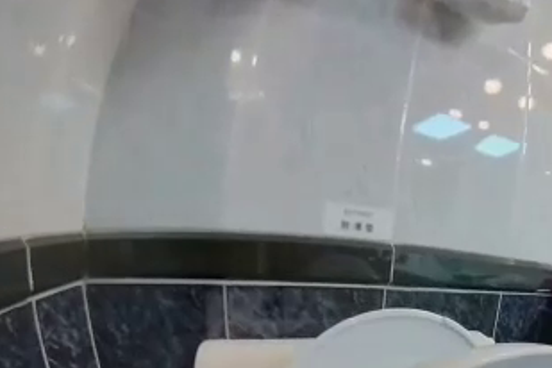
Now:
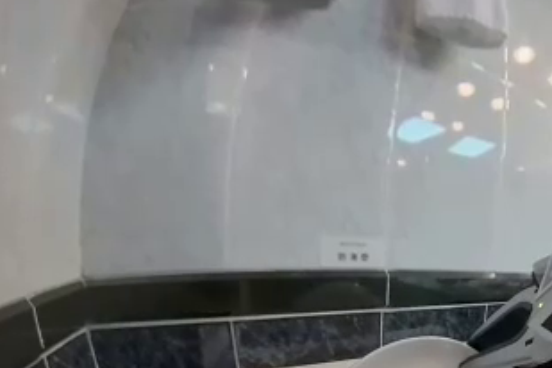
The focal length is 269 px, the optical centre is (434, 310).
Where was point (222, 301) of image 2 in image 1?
[217, 263]
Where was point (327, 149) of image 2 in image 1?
[338, 115]
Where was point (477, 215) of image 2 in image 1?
[495, 197]
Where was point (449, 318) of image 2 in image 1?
[458, 304]
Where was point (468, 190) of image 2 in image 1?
[486, 169]
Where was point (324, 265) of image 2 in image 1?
[325, 232]
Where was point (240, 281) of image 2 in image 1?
[238, 244]
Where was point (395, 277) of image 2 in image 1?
[401, 253]
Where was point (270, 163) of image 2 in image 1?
[279, 126]
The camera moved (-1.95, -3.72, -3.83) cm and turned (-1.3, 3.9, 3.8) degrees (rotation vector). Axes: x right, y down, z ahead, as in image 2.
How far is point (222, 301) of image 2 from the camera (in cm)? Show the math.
In image 1: (217, 263)
Lens distortion: too large to triangulate
Depth by eye ≈ 31.8 cm
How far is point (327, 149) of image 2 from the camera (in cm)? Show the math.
In image 1: (338, 115)
Lens distortion: too large to triangulate
Depth by eye ≈ 33.8 cm
